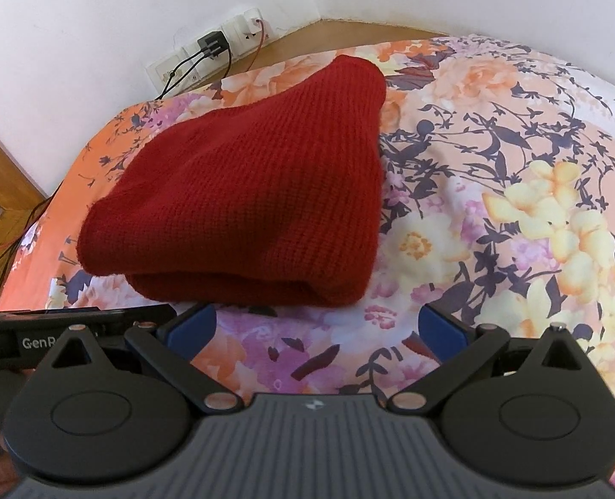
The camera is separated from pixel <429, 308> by 12.4 cm.
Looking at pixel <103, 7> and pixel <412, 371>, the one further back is pixel <103, 7>.
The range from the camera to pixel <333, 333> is 19.7 cm.
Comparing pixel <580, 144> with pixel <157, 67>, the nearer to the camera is pixel <580, 144>.
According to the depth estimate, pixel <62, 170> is 49.8 cm from the camera.
